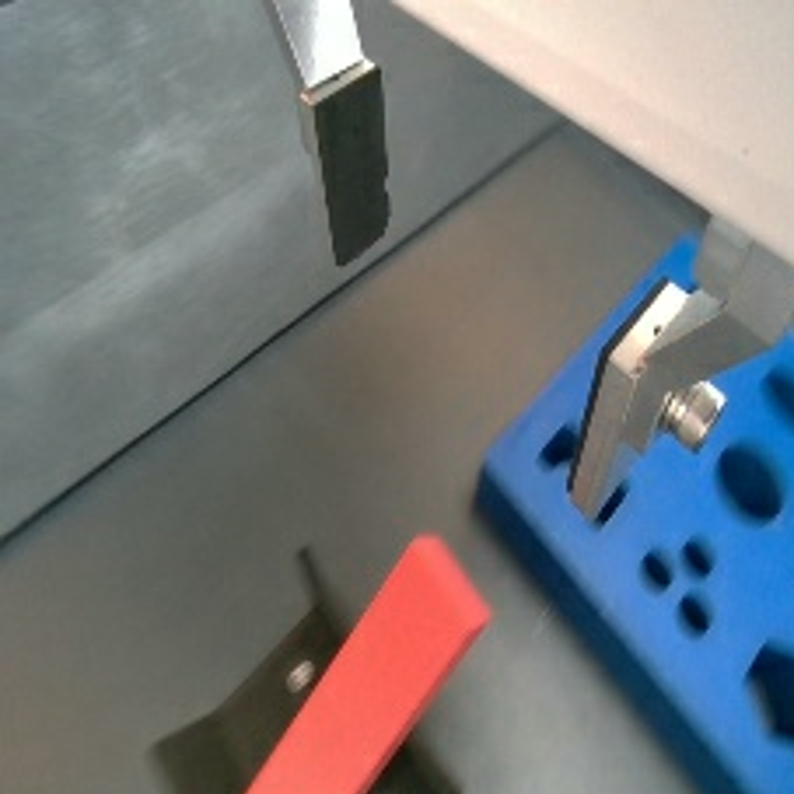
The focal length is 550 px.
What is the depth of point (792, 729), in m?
0.31
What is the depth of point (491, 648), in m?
0.34
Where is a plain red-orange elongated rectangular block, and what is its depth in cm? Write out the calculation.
Position in the image: (428, 613)
Opposite edges: (311, 692), (393, 747)
Size in pixels = sqrt((393 - 311)^2 + (747 - 692)^2) = 99 px
True size ≈ 4.5 cm
Depth = focal length * true size / size in pixels = 550 * 4.5 / 99 = 25.0 cm
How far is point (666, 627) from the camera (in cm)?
30.3
